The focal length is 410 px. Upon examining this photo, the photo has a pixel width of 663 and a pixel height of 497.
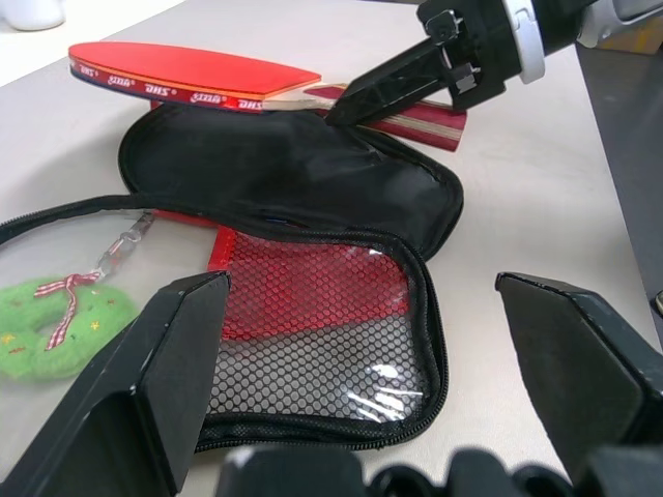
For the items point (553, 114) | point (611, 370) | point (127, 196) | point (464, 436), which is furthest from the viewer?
point (553, 114)

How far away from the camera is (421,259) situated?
22.6 centimetres

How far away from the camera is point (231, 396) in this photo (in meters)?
0.18

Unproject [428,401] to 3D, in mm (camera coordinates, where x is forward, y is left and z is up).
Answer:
(183, -43, -67)

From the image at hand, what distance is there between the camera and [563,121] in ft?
1.24

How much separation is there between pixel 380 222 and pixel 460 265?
0.186 feet

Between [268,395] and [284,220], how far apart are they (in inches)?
4.44

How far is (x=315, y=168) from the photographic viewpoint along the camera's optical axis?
0.30 meters

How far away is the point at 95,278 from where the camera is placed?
9.13 inches

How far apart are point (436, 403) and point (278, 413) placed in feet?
0.23

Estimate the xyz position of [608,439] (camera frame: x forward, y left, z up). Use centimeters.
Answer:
(6.5, -4.4, -3.0)

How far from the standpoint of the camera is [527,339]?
3.60 inches

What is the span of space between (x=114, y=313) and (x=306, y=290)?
9.8 cm

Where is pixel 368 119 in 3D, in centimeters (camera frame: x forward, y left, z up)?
(22.7, -2.0, 7.3)

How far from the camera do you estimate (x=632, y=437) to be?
0.199ft

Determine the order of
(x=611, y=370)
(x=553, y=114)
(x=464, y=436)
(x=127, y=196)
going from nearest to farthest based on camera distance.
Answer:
(x=611, y=370)
(x=464, y=436)
(x=127, y=196)
(x=553, y=114)

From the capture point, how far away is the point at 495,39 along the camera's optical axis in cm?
19.0

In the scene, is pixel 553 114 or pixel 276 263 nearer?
pixel 276 263

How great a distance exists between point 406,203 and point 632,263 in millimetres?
145

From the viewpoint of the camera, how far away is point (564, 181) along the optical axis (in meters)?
0.31

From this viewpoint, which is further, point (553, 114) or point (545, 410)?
point (553, 114)

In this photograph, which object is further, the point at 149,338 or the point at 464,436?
the point at 464,436

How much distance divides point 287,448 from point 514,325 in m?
0.07
